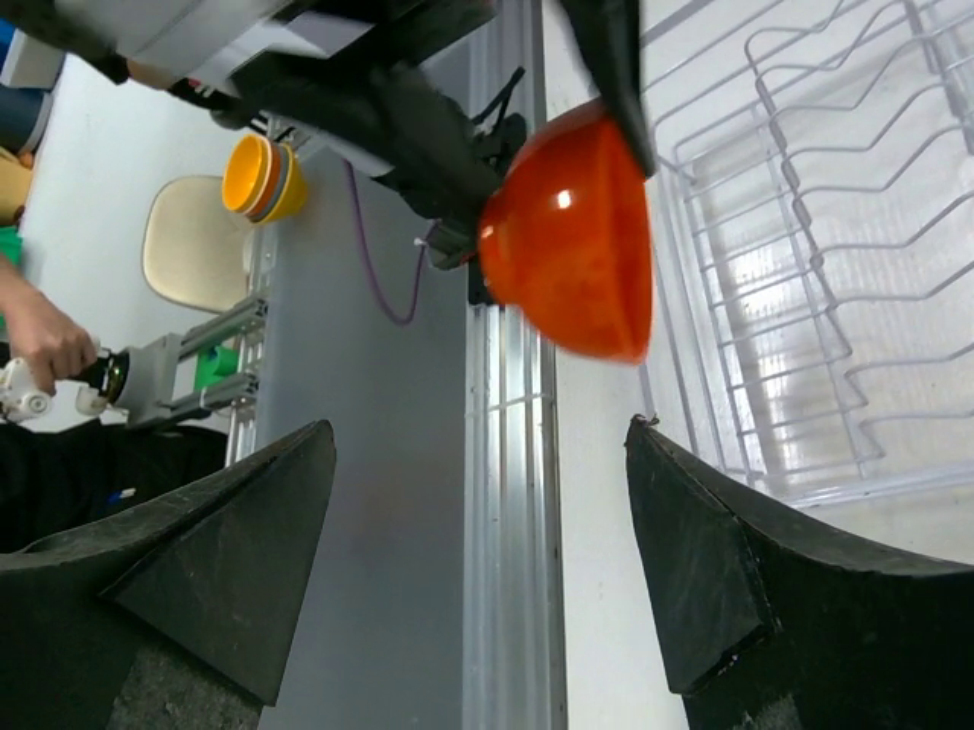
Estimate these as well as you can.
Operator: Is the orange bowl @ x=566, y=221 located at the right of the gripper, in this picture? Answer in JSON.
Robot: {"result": true}
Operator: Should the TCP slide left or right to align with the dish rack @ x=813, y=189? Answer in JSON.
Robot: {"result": "right"}
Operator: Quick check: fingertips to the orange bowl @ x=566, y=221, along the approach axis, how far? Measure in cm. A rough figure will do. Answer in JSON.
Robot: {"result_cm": 9}
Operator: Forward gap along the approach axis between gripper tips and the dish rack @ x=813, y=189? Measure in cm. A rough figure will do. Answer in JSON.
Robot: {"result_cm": 27}
